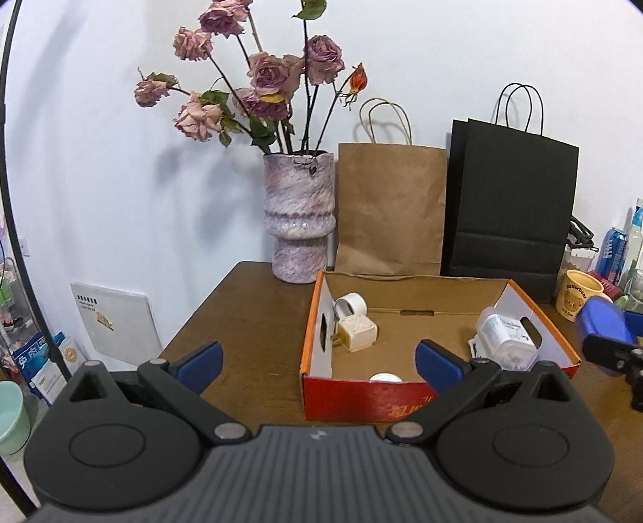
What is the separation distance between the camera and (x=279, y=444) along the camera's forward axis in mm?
54

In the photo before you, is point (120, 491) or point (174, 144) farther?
point (174, 144)

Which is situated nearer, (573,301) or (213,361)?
(213,361)

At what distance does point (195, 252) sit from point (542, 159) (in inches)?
31.31

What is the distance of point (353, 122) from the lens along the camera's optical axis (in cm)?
54.9

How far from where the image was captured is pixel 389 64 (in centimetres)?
48.8

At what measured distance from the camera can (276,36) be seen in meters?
0.489

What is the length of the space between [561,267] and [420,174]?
36.5cm

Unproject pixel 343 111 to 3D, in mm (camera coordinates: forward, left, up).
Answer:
(542, -44, 295)

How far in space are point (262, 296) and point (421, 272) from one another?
0.986 ft

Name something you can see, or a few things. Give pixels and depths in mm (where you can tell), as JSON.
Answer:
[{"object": "cream plug adapter", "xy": [356, 333], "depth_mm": 383}, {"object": "brown paper bag", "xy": [390, 208], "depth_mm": 540}, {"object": "black paper bag", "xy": [512, 204], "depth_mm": 456}, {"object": "white tape roll", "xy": [351, 304], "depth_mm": 431}, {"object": "clear plastic bottle", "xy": [505, 336]}]

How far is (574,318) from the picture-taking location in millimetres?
428

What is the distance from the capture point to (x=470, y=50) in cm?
44.3

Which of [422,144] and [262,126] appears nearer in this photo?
[262,126]

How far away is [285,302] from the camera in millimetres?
515

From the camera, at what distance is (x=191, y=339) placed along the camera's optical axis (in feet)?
1.343

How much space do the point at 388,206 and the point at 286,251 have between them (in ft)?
0.673

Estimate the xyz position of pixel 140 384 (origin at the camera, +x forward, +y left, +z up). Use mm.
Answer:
(79, 59, -40)
